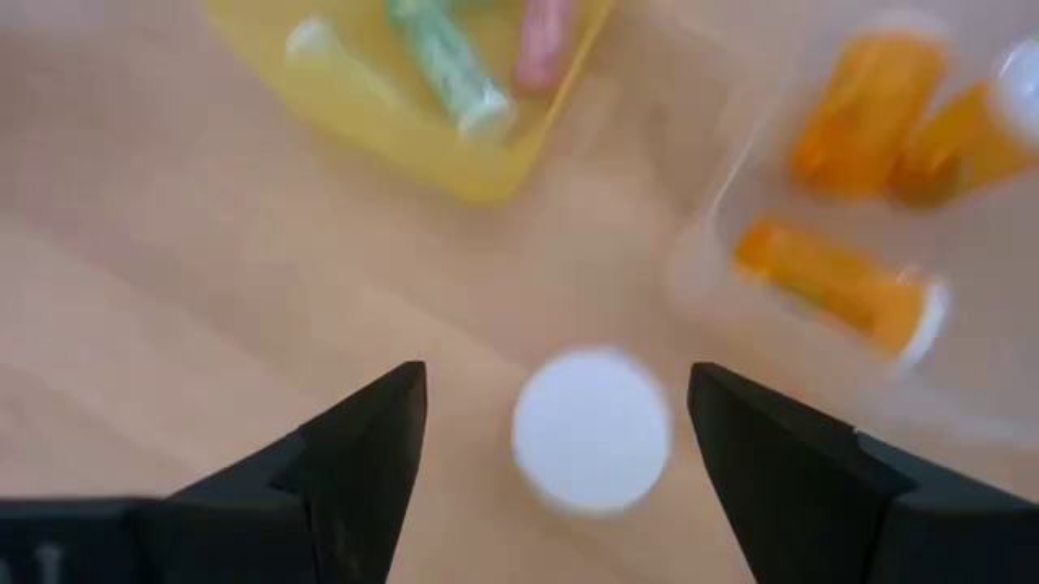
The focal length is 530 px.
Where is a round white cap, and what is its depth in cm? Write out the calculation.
Location: (591, 430)
Edge pixels: (534, 373), (650, 489)
Span in the image = √((650 - 534)² + (489 - 373)²) = 164 px
Actual span ≈ 4.5 cm
Depth = focal length × actual span / span in the image = 530 × 4.5 / 164 = 14.5 cm
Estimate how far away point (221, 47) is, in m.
0.240
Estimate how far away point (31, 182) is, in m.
0.217
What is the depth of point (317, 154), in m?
0.232
